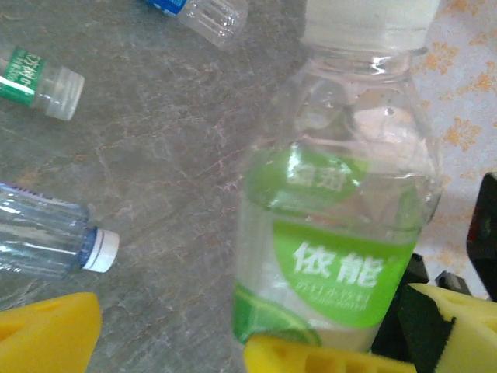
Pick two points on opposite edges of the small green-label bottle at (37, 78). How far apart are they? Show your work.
Physical span ≈ 3.5 cm
Opposite edges: (26, 105), (45, 61)
Span in the image = √((45 − 26)² + (105 − 61)²) = 48 px
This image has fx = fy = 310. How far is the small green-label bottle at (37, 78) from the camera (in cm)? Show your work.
Distance from the camera = focal length × physical span ÷ span in the image = 310 × 3.5 ÷ 48 = 22.6 cm
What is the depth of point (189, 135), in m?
0.35
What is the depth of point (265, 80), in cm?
45.8
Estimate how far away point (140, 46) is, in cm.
33.3
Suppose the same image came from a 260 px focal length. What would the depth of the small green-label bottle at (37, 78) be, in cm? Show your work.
Distance from the camera = focal length × physical span ÷ span in the image = 260 × 3.5 ÷ 48 = 19.0 cm
